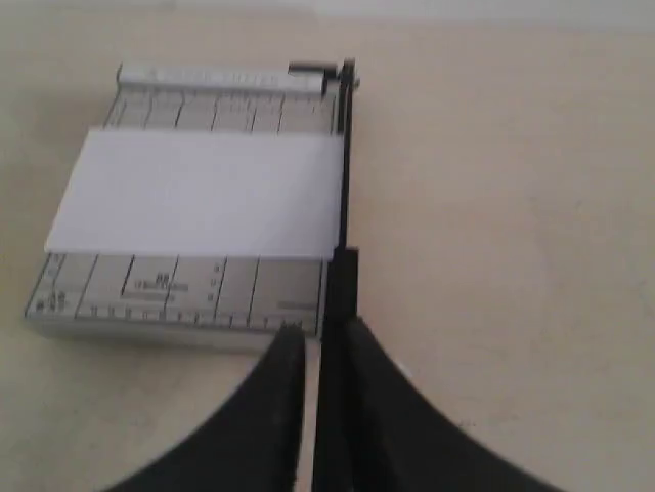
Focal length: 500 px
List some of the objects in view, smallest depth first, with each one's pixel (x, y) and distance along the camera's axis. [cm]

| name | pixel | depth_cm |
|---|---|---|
| gray paper cutter | [231, 302] | 30.5 |
| white paper sheet | [128, 192] | 35.3 |

